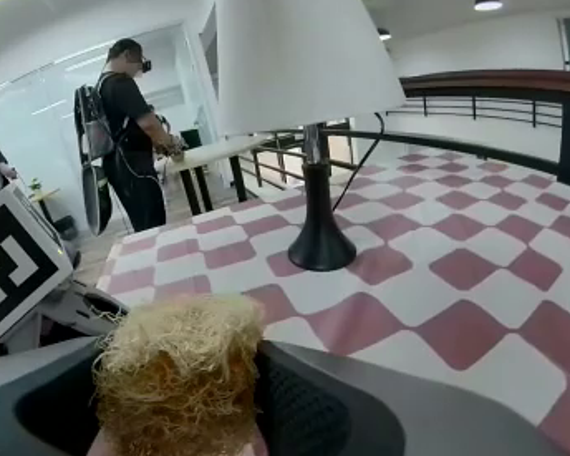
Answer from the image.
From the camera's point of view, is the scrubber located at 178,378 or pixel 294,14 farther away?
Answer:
pixel 294,14
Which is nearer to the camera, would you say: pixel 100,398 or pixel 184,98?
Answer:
pixel 100,398
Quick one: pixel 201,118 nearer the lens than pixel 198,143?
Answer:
yes
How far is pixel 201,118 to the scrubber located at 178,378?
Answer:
approximately 3.81 m
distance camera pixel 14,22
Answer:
approximately 1.34 m
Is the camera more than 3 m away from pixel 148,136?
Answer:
no
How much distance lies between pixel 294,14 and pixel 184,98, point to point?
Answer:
approximately 3.67 m
